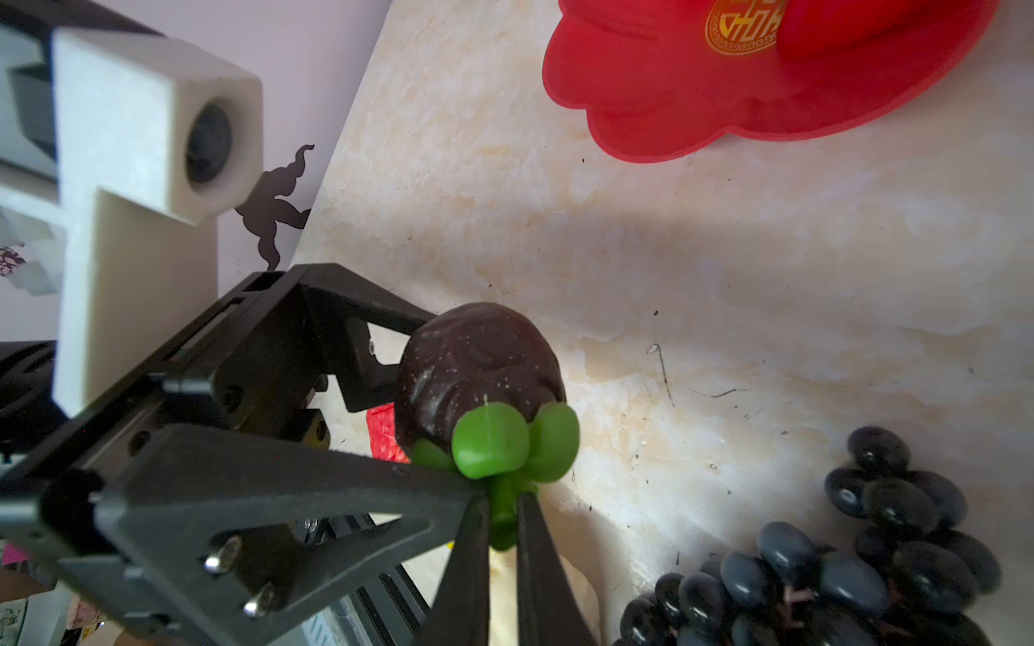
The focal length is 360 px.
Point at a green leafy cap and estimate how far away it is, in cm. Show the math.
Pixel: (491, 442)
Edges: (451, 447), (529, 430)
Apparent size = √((529 − 451)² + (447 − 430)²) = 80 px
Physical size ≈ 2.1 cm
Depth = focal length × physical size ÷ apparent size = 360 × 2.1 ÷ 80 = 9.4 cm
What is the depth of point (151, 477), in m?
0.08
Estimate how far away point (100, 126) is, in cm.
7.2
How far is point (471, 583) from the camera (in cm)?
6.7
